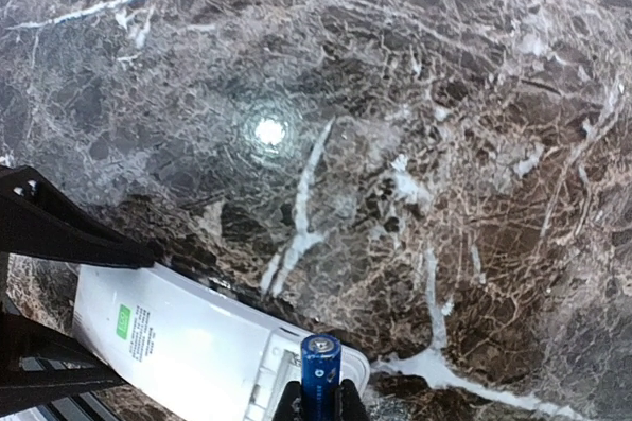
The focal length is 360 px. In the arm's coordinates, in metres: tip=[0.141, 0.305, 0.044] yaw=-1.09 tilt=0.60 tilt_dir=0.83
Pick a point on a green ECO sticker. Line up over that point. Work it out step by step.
Green ECO sticker: pixel (123, 315)
Where the gripper would land: (319, 395)
Gap right in the picture ≈ -0.089 m
Gap up in the picture ≈ 0.013 m
Picture right, in the arm's axes = (cos(yaw), sin(yaw)) = (cos(-1.09), sin(-1.09)) = (0.462, -0.887)
Picture up, in the arm's axes = (-sin(yaw), cos(yaw)) = (0.887, 0.462)
Move = gap right · picture right + gap up · picture up = -0.089 · (0.462, -0.887) + 0.013 · (0.887, 0.462) = (-0.030, 0.085) m
Goal = tip + move = (0.141, 0.305) + (-0.030, 0.085) = (0.111, 0.390) m
Length of the move = √((-0.030)² + 0.085²) = 0.090 m
Lined up before the move (within 0.02 m)? 0.090 ≥ 0.02, so no
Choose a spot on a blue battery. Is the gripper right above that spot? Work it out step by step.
Blue battery: pixel (321, 350)
Where the gripper would land: (319, 395)
Gap right in the picture ≈ 0.003 m
Gap up in the picture ≈ 0.017 m
Picture right, in the arm's axes = (cos(yaw), sin(yaw)) = (cos(-1.09), sin(-1.09)) = (0.462, -0.887)
Picture up, in the arm's axes = (-sin(yaw), cos(yaw)) = (0.887, 0.462)
Move = gap right · picture right + gap up · picture up = 0.003 · (0.462, -0.887) + 0.017 · (0.887, 0.462) = (0.016, 0.005) m
Goal = tip + move = (0.141, 0.305) + (0.016, 0.005) = (0.157, 0.310) m
Length of the move = √(0.016² + 0.005²) = 0.017 m
Lined up (within 0.02 m)? 0.017 < 0.02, so yes
